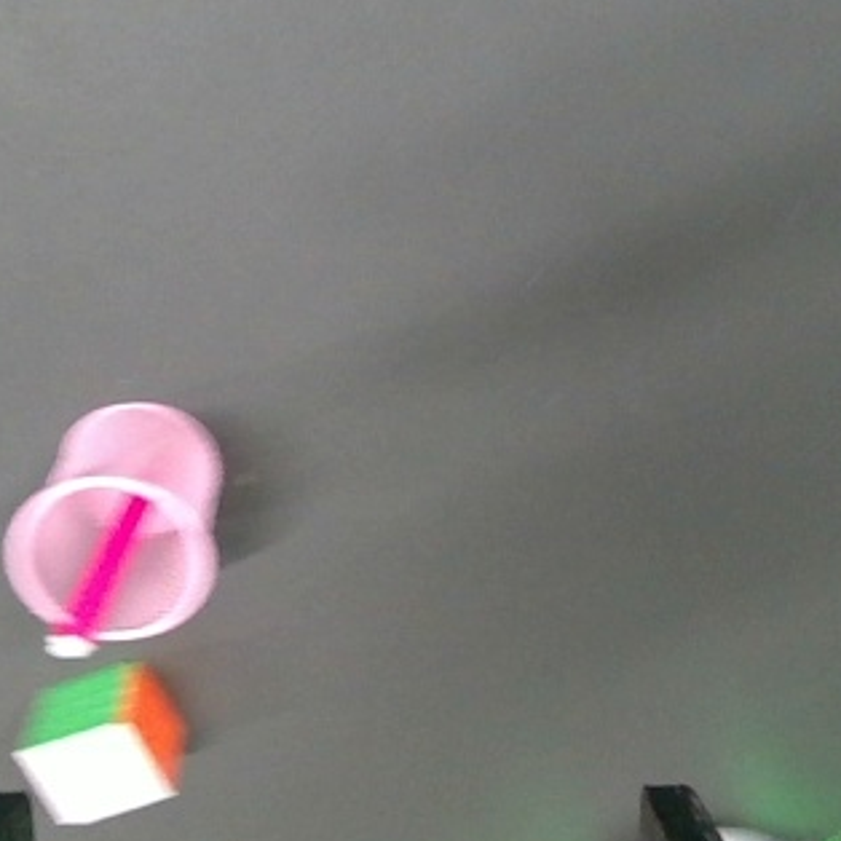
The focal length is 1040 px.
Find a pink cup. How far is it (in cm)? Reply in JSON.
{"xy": [127, 451], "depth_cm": 52.5}
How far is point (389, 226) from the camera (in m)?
0.527
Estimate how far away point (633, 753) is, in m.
0.693
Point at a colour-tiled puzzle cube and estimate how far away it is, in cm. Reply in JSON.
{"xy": [97, 753], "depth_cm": 58.5}
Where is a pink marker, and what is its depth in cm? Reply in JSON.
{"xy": [68, 638], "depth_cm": 49.9}
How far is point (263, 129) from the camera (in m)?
0.502
